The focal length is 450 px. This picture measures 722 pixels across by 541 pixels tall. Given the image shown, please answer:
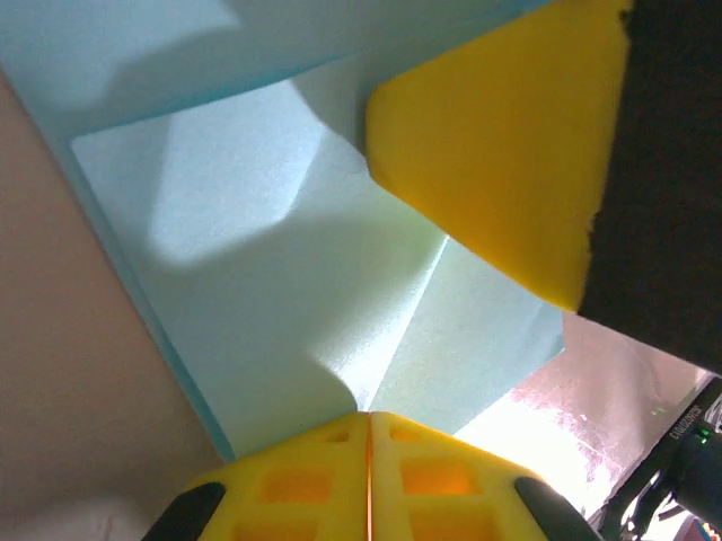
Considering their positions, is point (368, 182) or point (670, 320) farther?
point (368, 182)

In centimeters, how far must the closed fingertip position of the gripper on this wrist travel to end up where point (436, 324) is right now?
2.9

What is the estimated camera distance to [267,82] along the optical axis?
0.201 ft

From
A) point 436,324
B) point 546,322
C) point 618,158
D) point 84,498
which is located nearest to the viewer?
point 618,158

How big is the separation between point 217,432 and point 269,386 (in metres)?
0.012

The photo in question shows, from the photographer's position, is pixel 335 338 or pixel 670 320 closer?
pixel 670 320

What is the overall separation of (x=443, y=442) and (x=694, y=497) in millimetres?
350

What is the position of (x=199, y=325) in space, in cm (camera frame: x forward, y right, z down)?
(6.7, -2.5, 0.8)

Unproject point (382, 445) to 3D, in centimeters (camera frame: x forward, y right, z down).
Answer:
(7.4, 0.4, 2.9)

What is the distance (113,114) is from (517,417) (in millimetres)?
145

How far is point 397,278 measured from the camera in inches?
3.54

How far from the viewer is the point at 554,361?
15.3 cm

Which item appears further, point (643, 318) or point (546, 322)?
point (546, 322)

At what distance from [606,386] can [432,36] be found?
181 mm

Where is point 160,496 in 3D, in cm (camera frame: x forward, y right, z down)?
(7.4, -3.4, 3.8)

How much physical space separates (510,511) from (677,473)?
0.357 meters

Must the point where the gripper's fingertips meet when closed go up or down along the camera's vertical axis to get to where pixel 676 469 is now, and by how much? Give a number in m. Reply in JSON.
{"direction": "down", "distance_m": 0.111}

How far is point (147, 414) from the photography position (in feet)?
0.221

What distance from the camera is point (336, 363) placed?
0.087 m

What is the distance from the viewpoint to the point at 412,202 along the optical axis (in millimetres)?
68

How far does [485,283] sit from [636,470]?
11.09 inches

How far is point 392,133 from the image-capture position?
0.067m

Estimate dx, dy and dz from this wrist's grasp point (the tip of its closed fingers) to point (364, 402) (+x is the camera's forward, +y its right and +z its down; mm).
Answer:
(3, -1, -6)

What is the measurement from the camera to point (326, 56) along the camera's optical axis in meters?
0.065

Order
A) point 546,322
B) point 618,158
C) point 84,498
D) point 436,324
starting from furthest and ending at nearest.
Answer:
point 546,322, point 436,324, point 84,498, point 618,158

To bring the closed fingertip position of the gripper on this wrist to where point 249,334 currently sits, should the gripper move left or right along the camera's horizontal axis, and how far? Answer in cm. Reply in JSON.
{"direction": "left", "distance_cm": 2.0}

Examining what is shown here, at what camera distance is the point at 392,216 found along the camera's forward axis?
3.29 inches
